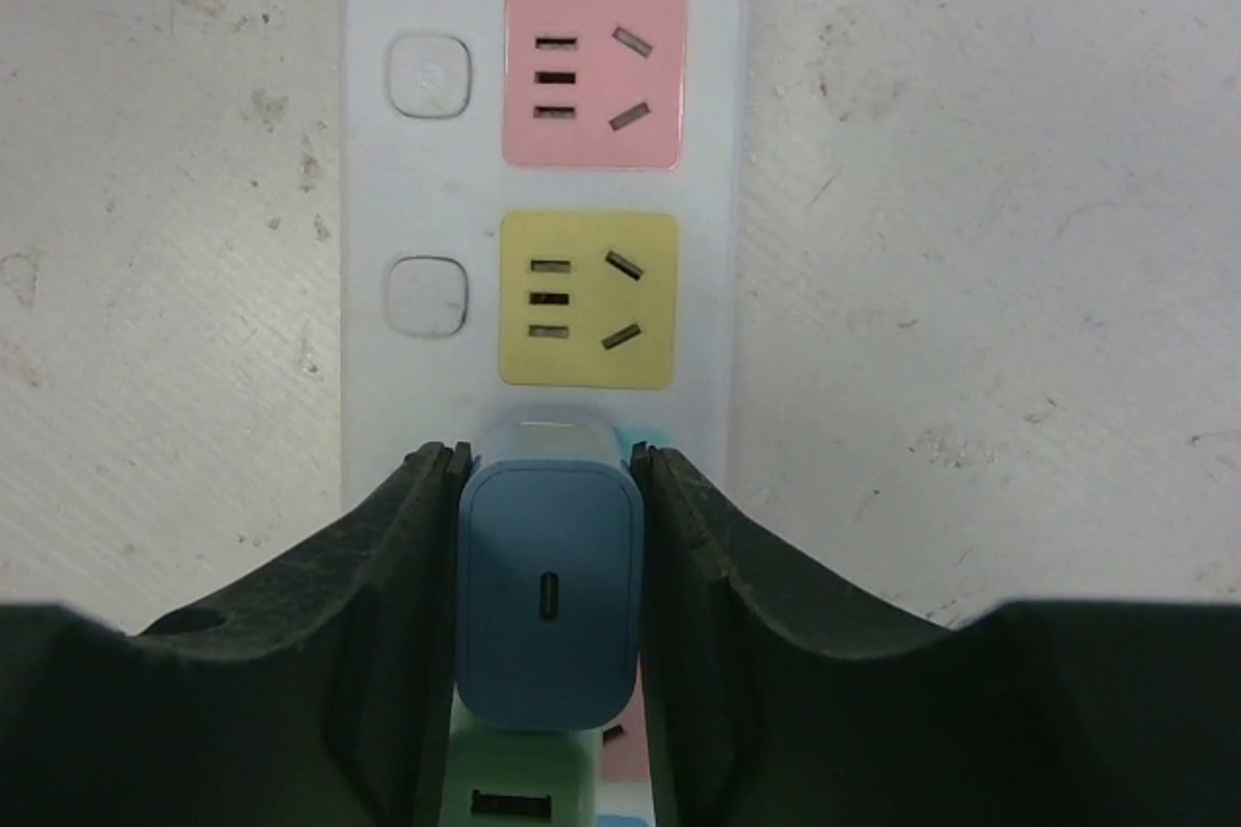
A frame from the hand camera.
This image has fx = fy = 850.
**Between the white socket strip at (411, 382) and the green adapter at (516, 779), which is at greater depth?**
Given the white socket strip at (411, 382) and the green adapter at (516, 779), the farther one from the lens is the white socket strip.

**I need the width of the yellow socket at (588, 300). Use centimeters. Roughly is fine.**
The true width of the yellow socket at (588, 300) is 3 centimeters.

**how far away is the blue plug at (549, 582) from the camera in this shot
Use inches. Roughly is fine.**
Along the camera's viewing axis, the blue plug at (549, 582) is 5 inches out.

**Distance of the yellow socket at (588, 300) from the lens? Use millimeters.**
The estimated depth of the yellow socket at (588, 300) from the camera is 168 millimeters.

